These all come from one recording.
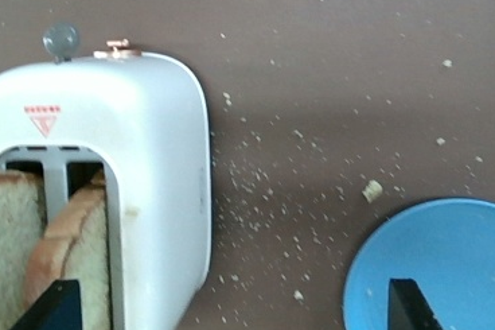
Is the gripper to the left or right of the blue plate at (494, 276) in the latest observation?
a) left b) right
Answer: a)
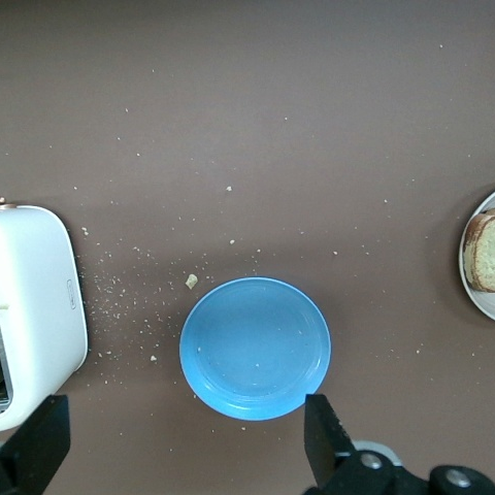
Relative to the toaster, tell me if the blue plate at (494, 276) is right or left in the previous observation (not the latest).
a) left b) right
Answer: b)
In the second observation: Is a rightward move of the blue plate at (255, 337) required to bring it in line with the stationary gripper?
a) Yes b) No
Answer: b)
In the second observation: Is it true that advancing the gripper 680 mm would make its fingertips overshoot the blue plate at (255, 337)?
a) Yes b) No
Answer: a)
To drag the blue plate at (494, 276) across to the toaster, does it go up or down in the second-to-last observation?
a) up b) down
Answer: a)
